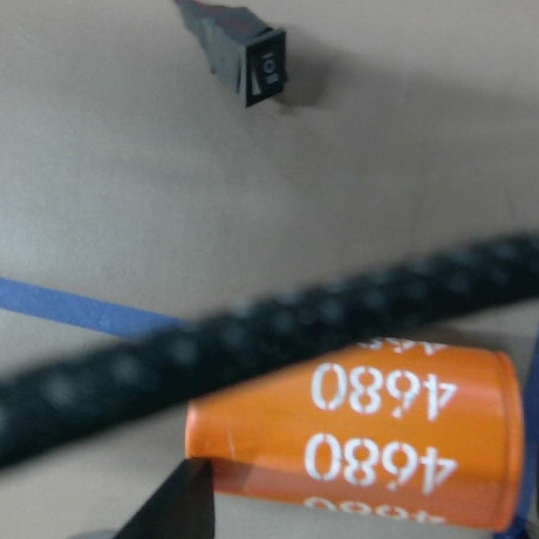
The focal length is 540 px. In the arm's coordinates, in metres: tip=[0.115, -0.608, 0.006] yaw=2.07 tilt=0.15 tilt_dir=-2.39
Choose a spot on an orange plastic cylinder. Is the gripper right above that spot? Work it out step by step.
Orange plastic cylinder: at (357, 441)
Going straight down, the gripper lands at: (367, 455)
Gap right in the image ≈ -0.004 m
Gap up in the image ≈ 0.012 m
Image right, in the arm's axes = (cos(yaw), sin(yaw)) = (cos(2.07), sin(2.07)) = (-0.479, 0.878)
Image up, in the arm's axes = (-sin(yaw), cos(yaw)) = (-0.878, -0.479)
Move = gap right × image right + gap up × image up = -0.004 × (-0.479, 0.878) + 0.012 × (-0.878, -0.479) = (-0.009, -0.009) m
Goal = tip + move = (0.115, -0.608) + (-0.009, -0.009) = (0.106, -0.617) m
Length of the move = √((-0.009)² + (-0.009)²) = 0.013 m
Lined up (within 0.02 m)? 0.013 < 0.02, so yes
